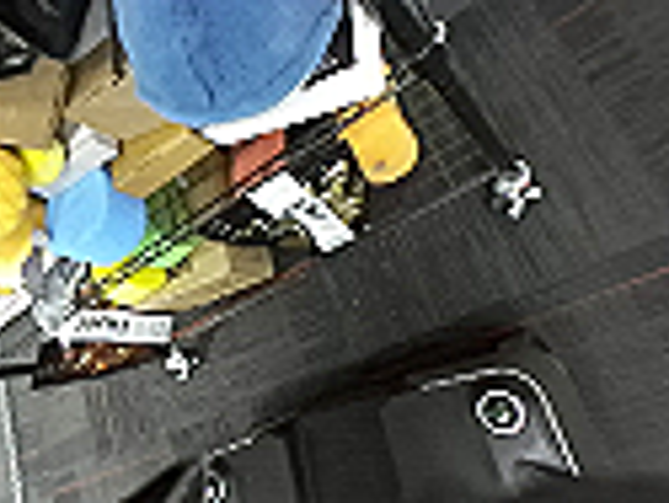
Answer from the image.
**Question:** As seen in the photo, which lies farther from the camera: the floor located at x=602, y=216 or pixel x=291, y=216?
**Answer:** The floor located at x=602, y=216

**Question:** what is distance of the blue toy located at x=216, y=56 to the camera
No need to be exact.
**Answer:** About 28 cm

**Question:** Verify: pixel x=8, y=189 has smaller depth from the camera than pixel x=238, y=77. (yes/no)
**Answer:** No

**Question:** Could you tell me how far apart the floor located at x=602, y=216 and the blue toy located at x=216, y=56 really are? No need to be exact.
**Answer:** About 79 cm

